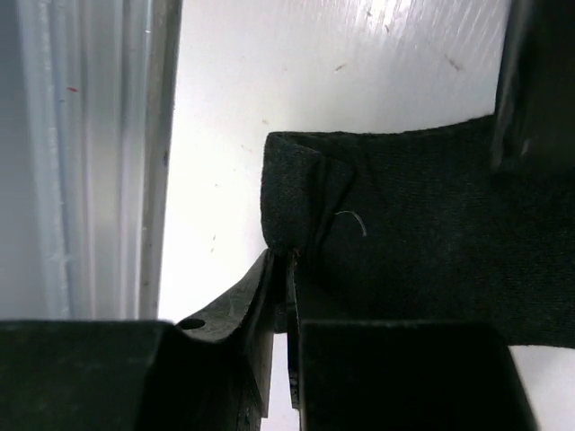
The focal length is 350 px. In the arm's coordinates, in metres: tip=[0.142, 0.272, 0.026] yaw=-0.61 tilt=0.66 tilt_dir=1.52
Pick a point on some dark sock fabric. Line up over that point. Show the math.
Dark sock fabric: pixel (404, 224)
Going straight down, the gripper lands at: (286, 253)
Offset right in the picture ≈ 0.048 m
Offset up in the picture ≈ 0.017 m
Picture right, in the arm's axes = (cos(yaw), sin(yaw)) = (cos(-0.61), sin(-0.61)) = (0.820, -0.573)
Picture up, in the arm's axes = (-sin(yaw), cos(yaw)) = (0.573, 0.820)
Move = offset right × picture right + offset up × picture up = 0.048 × (0.820, -0.573) + 0.017 × (0.573, 0.820) = (0.049, -0.014) m
New position = tip + move = (0.142, 0.272) + (0.049, -0.014) = (0.191, 0.258) m
Distance to move = √(0.049² + (-0.014)²) = 0.051 m
Lined up before the move (within 0.02 m)? 0.051 ≥ 0.02, so no
